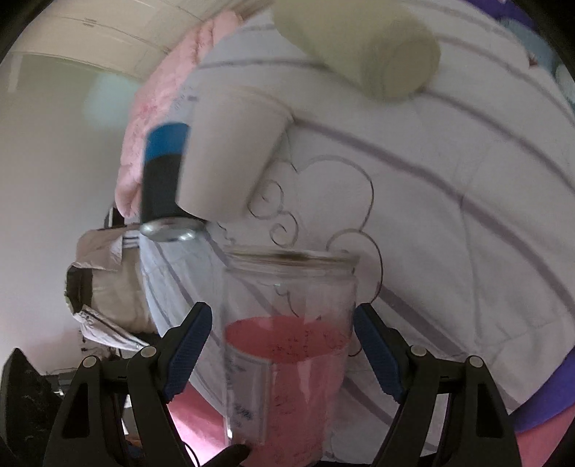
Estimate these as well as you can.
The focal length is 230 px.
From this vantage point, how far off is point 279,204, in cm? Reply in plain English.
Depth: 15.6 cm.
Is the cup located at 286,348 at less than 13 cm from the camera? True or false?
True.
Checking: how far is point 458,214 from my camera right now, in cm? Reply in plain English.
Somewhere near 9.1 cm.
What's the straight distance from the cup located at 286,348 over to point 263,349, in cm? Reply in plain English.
About 0.9 cm apart.
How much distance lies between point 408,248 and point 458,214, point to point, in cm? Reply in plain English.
My estimate is 3.4 cm.
